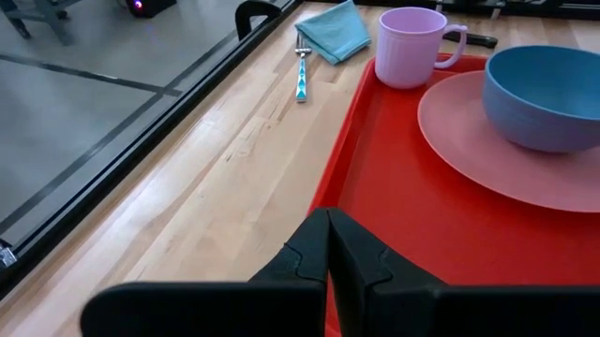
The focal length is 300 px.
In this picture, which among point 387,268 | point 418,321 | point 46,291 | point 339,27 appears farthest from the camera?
point 339,27

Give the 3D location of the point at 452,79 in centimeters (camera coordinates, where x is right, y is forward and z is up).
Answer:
(21.7, 43.7, 13.4)

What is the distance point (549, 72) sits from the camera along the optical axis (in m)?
0.396

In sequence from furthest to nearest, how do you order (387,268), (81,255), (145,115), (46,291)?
(145,115) > (81,255) > (46,291) > (387,268)

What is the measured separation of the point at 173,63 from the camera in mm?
2543

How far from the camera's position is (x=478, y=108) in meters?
0.415

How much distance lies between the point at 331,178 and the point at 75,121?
2.356 m

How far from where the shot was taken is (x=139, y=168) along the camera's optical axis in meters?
0.385

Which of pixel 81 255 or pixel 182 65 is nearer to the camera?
pixel 81 255

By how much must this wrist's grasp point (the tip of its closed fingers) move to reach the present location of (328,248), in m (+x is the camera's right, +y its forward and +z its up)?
(-0.003, -0.027, -0.002)

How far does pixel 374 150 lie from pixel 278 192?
130mm

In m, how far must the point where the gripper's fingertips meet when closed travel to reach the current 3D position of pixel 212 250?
0.224

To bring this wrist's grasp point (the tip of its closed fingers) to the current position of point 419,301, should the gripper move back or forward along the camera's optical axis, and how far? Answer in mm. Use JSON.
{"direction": "back", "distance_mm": 68}

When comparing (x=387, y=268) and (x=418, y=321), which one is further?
(x=387, y=268)

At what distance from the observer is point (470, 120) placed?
15.69 inches

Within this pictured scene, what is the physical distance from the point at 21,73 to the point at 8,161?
1275mm

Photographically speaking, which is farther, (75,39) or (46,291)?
(75,39)

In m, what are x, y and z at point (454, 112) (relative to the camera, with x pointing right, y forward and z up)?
(0.205, 0.408, 0.079)

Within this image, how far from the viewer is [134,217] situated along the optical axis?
33.3 centimetres

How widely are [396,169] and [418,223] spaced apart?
7.3 centimetres

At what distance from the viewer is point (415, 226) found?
0.988ft

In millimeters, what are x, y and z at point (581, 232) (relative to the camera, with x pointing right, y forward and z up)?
(264, 284, -58)

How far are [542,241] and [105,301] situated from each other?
0.353m

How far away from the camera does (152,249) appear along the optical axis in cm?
30.5

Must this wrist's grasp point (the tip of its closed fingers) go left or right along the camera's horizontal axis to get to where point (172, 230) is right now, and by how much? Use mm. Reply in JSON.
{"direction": "left", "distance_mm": 146}

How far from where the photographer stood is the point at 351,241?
77mm

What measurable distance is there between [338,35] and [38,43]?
3.737 meters
